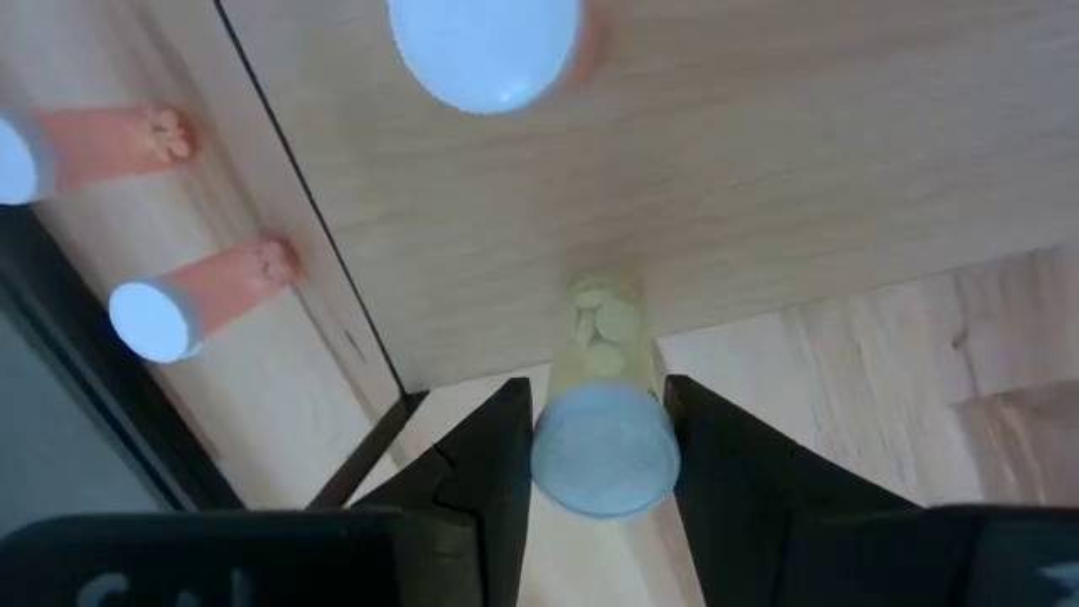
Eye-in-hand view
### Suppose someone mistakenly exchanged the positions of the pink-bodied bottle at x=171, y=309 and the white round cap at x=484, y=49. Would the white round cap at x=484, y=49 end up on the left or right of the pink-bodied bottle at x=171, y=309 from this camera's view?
left

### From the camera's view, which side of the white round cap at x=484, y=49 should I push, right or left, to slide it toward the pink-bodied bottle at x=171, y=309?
right

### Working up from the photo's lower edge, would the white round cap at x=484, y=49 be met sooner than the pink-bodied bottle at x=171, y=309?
no

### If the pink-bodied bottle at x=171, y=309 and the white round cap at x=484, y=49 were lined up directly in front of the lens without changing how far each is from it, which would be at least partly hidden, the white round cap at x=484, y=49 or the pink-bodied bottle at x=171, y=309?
the pink-bodied bottle

